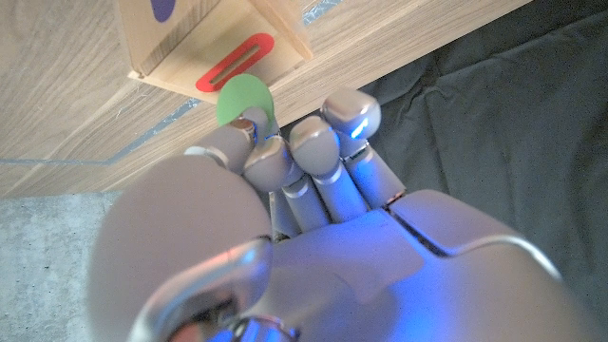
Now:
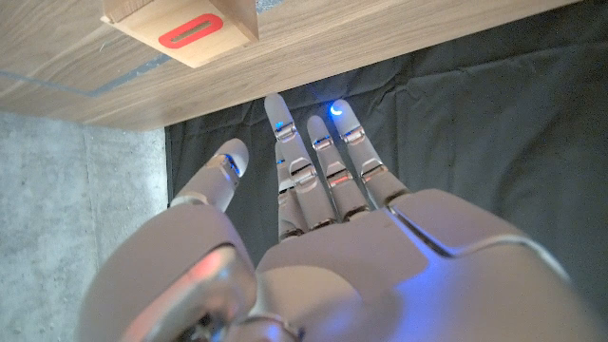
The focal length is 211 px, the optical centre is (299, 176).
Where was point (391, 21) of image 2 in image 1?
[418, 21]
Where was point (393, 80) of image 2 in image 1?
[419, 83]
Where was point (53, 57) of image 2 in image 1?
[70, 134]
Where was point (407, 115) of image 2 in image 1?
[442, 116]
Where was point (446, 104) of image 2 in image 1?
[486, 96]
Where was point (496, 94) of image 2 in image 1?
[543, 74]
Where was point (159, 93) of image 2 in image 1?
[176, 147]
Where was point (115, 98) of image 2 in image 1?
[133, 161]
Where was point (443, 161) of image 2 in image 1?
[495, 157]
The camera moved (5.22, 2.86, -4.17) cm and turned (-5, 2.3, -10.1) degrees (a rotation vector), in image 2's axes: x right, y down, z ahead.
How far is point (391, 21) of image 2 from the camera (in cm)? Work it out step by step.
Same point in image 1: (418, 21)
Lens distortion: small, but non-square pixels can throw off triangulation
Estimated depth ≈ 35.0 cm
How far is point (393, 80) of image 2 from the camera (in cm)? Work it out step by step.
Same point in image 1: (419, 83)
Lens distortion: small, but non-square pixels can throw off triangulation
Estimated depth ≈ 48.7 cm
